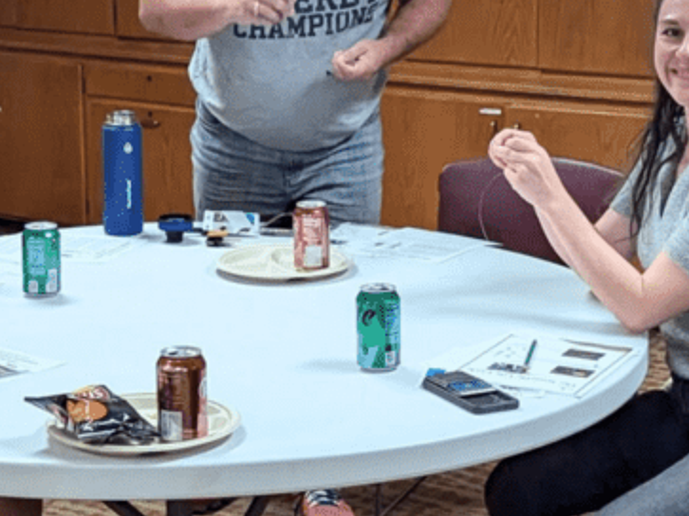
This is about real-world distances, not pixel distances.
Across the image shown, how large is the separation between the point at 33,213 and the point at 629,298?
4.28m

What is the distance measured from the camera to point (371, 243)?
3.31 m

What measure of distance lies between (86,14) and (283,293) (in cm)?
373

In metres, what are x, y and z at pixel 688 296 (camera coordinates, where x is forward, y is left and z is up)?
(2.61, -0.49, -0.05)

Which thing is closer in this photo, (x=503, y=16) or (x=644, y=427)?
(x=644, y=427)

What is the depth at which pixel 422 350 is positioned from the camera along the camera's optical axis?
261 centimetres

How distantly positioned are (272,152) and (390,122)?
209cm

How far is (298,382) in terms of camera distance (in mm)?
2444

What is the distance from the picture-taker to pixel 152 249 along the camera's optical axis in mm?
3252

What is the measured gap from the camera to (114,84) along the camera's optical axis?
20.8ft

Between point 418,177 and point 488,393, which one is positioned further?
point 418,177

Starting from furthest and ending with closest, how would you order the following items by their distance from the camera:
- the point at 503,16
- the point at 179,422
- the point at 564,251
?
the point at 503,16 > the point at 564,251 > the point at 179,422

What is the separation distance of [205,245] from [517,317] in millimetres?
717

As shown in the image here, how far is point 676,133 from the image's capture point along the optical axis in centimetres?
283

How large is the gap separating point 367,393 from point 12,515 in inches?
35.2

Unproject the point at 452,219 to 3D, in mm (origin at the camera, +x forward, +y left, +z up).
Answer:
(3743, -223, 82)

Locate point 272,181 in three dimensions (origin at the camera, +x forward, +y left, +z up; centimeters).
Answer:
(375, 15, 16)

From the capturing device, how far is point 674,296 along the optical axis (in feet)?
8.57

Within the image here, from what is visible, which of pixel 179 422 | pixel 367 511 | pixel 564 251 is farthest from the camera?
pixel 367 511

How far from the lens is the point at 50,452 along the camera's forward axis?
2141mm

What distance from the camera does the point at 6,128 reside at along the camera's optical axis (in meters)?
6.61

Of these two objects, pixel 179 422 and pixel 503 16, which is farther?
pixel 503 16

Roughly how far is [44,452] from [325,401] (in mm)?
406
